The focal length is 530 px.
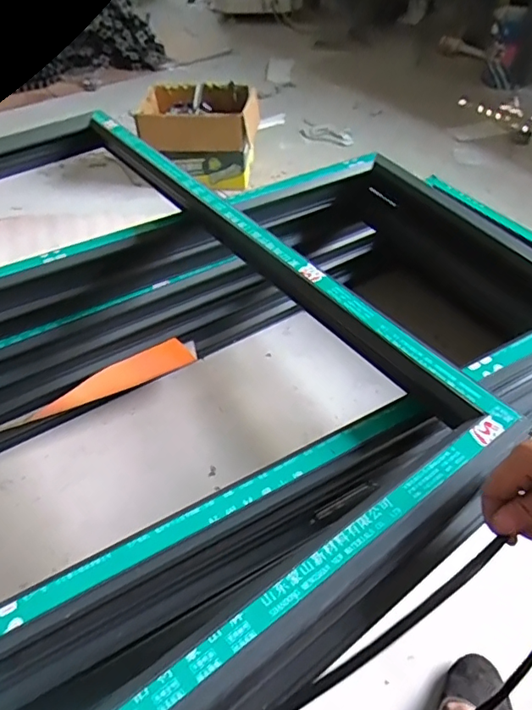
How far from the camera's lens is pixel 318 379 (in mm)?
1138

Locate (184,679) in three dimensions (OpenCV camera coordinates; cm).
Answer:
(-5.4, 21.2, 34.4)

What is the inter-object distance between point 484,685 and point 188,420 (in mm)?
661

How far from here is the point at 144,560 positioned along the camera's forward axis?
470 mm

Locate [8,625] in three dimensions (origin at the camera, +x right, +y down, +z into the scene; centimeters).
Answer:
(-21.0, 22.1, 42.9)

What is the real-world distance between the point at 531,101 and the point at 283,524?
2058mm

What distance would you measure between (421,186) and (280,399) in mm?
503

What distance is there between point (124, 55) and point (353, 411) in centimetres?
216.8

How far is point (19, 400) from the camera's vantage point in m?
0.930

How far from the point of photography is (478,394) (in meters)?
0.505

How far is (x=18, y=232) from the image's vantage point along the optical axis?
60.79 inches

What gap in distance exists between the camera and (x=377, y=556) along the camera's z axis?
0.419m

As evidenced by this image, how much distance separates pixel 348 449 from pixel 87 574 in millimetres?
274

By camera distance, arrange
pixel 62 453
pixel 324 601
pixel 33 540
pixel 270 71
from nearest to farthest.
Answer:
pixel 324 601, pixel 33 540, pixel 62 453, pixel 270 71

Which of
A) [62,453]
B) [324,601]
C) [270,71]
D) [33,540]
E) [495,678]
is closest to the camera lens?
[324,601]

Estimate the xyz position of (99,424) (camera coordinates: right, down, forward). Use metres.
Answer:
(-0.338, 0.140, 1.067)

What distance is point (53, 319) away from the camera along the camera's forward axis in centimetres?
87.7

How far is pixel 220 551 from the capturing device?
1.683 feet

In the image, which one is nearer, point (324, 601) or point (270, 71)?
point (324, 601)

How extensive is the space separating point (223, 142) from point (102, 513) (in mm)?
1139

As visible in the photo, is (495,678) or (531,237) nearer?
(495,678)

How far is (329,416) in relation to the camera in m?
1.078

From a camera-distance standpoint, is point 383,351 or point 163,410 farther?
point 163,410
